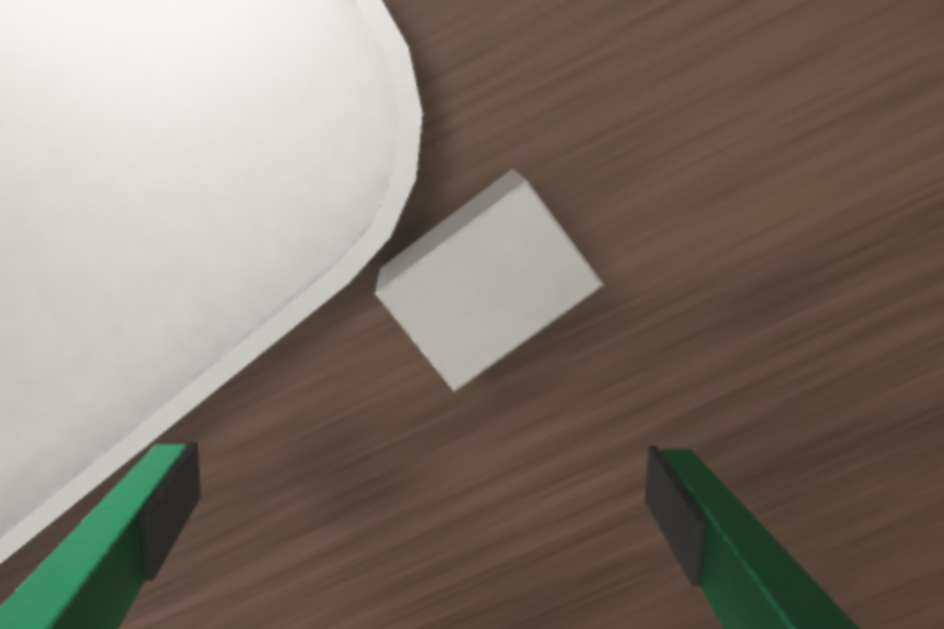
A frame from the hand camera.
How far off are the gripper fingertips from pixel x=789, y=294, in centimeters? Approx. 9.9 cm.
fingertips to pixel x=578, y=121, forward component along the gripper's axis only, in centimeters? Approx. 4.5 cm.
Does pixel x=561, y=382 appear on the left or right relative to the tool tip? Right.
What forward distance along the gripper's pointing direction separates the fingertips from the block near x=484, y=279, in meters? Approx. 0.022 m.
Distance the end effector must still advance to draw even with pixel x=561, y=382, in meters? Approx. 0.046 m.
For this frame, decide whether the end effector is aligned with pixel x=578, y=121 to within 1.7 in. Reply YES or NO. NO.
